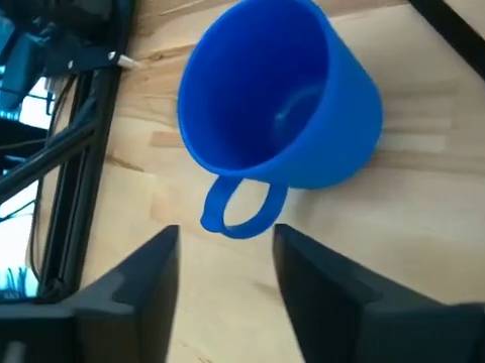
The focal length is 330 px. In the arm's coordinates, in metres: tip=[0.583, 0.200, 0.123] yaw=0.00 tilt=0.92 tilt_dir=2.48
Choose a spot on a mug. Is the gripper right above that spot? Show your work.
Mug: pixel (279, 101)
Going straight down, the gripper lands at: (368, 236)
Offset right in the picture ≈ -0.041 m
Offset up in the picture ≈ 0.089 m
Picture right, in the arm's axes = (cos(yaw), sin(yaw)) = (cos(0.00), sin(0.00)) = (1.000, 0.000)
Picture up, in the arm's axes = (-sin(yaw), cos(yaw)) = (0.000, 1.000)
Move = offset right × picture right + offset up × picture up = -0.041 × (1.000, 0.000) + 0.089 × (0.000, 1.000) = (-0.041, 0.089) m
Target = tip + move = (0.583, 0.200) + (-0.041, 0.089) = (0.542, 0.289) m
Length of the move = √((-0.041)² + 0.089²) = 0.098 m
Lined up (within 0.02 m)? 0.098 ≥ 0.02, so no
